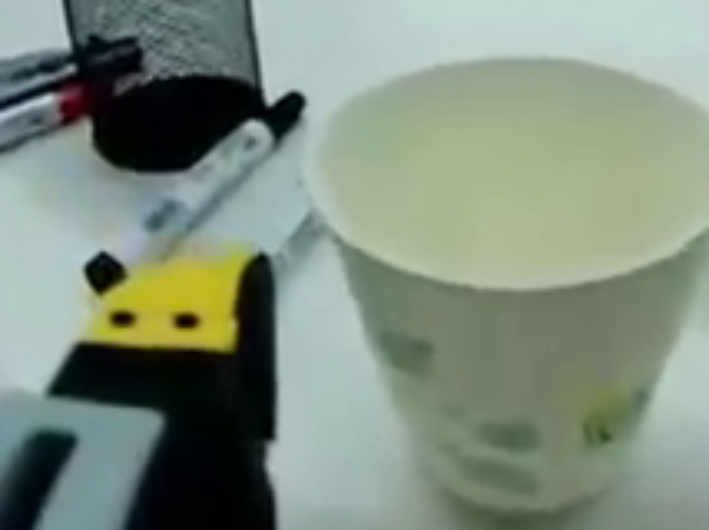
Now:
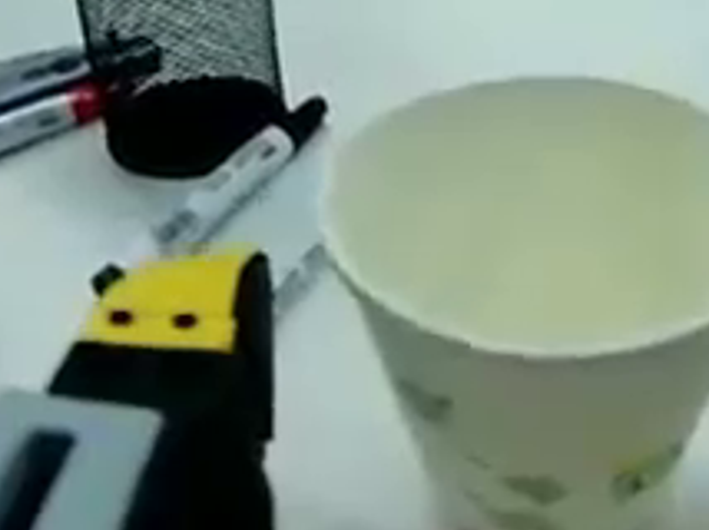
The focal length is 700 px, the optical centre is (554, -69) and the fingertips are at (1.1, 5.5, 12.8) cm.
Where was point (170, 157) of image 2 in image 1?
[155, 151]
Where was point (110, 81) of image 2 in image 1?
[95, 80]
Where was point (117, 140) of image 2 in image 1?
[103, 137]
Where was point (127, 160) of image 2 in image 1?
[113, 155]
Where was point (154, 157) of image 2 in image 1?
[139, 152]
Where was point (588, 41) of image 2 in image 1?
[556, 35]
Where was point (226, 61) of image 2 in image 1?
[208, 58]
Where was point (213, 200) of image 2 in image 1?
[198, 190]
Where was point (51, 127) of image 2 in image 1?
[39, 126]
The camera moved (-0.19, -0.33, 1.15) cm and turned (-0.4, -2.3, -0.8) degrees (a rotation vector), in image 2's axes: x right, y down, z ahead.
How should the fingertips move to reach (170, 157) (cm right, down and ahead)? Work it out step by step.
Match in image 1: (155, 151)
Lens distortion: significant, but it mostly cancels in the depth
Corrected for the turn = (155, 151) rotated by (0.4, 2.3, 0.8) degrees = (189, 136)
Shift in y = 136 - 157 = -21 px
Pixels from centre = 136 - (-69) = 205 px
Depth = (focal length * move down - pixels from centre * move ahead) / shift = (700 * (-0.33) - 205 * 1.15) / (-21) = (-231 - 235.75) / (-21) = -466.75 / (-21) = 22.2 cm
Right of the camera ≈ -14.3 cm
Down from the camera ≈ 8.4 cm
Offset = (right, down, depth) - fingertips = (-14.3, 8.4, 22.2) - (1.1, 5.5, 12.8) = (-15.4, 2.9, 9.4) cm
Between the fingers? no
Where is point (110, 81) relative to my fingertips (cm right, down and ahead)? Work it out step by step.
Match in image 1: (95, 80)
Lens distortion: too large to triangulate
Depth by eye ≈ 20.6 cm
Right of the camera ≈ -15.6 cm
Down from the camera ≈ 5.3 cm
Offset = (right, down, depth) - fingertips = (-15.6, 5.3, 20.6) - (1.1, 5.5, 12.8) = (-16.7, -0.2, 7.8) cm
Between the fingers? no
